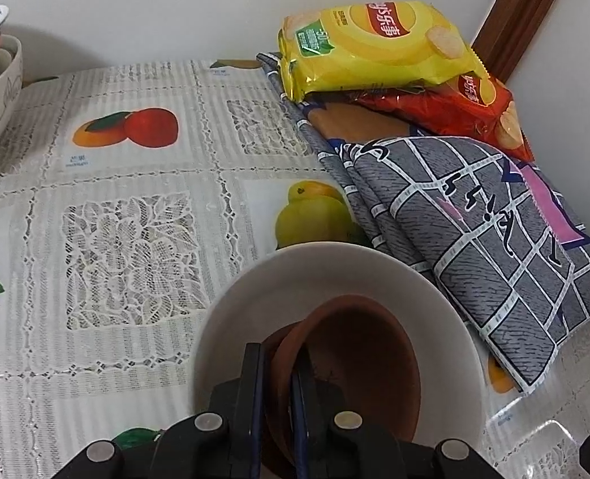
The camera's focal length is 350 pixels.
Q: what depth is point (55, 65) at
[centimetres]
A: Roughly 26.2 cm.
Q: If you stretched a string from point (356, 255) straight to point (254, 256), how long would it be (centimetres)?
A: Roughly 7.2 cm.
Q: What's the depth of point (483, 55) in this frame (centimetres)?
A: Roughly 42.6 cm.
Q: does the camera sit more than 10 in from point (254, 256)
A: No.
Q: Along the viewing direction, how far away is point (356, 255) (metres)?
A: Roughly 0.147 m.
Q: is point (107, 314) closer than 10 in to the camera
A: Yes.
